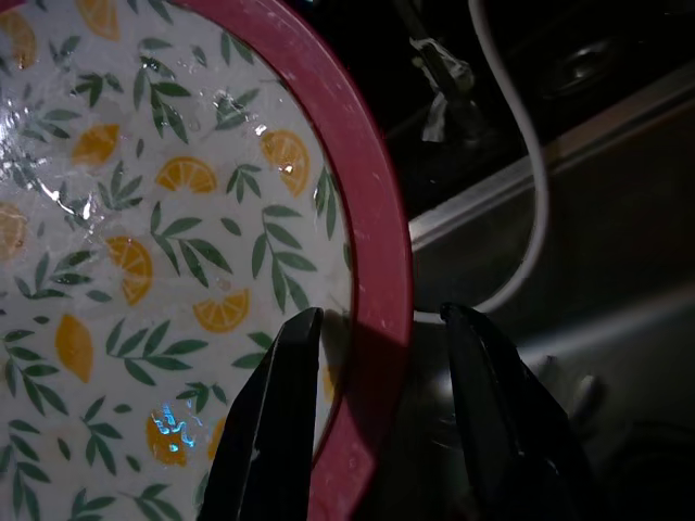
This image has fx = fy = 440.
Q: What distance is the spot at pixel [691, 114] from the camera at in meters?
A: approx. 0.341 metres
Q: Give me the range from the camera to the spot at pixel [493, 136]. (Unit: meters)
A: approx. 0.429 metres
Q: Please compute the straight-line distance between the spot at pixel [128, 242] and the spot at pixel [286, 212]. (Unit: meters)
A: approx. 0.050 metres
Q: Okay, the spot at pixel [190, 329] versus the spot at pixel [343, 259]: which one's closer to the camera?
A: the spot at pixel [343, 259]
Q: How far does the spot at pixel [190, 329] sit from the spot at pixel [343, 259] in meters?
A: approx. 0.059 metres
